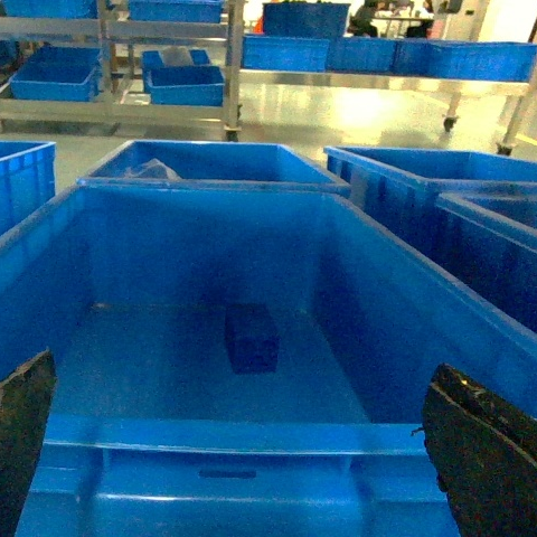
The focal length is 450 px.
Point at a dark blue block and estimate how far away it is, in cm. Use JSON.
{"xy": [251, 329], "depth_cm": 45.2}
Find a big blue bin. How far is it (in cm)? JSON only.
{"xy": [119, 279], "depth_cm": 58.3}
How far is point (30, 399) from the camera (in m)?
0.090
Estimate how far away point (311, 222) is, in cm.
55.2
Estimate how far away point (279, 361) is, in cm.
48.6
